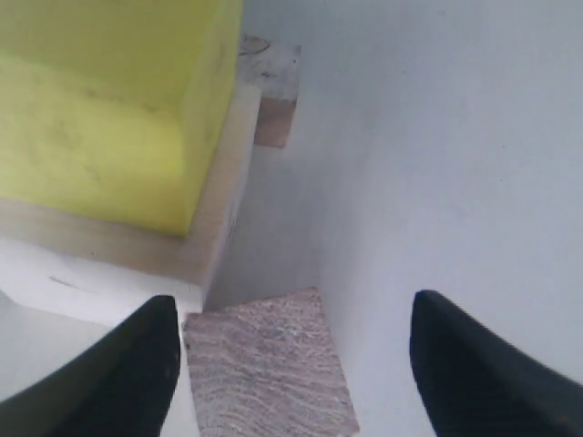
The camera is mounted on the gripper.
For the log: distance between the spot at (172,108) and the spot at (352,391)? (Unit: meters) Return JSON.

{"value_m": 0.162}

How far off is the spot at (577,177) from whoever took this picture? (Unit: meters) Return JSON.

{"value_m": 0.293}

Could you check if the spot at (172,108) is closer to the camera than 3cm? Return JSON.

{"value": false}

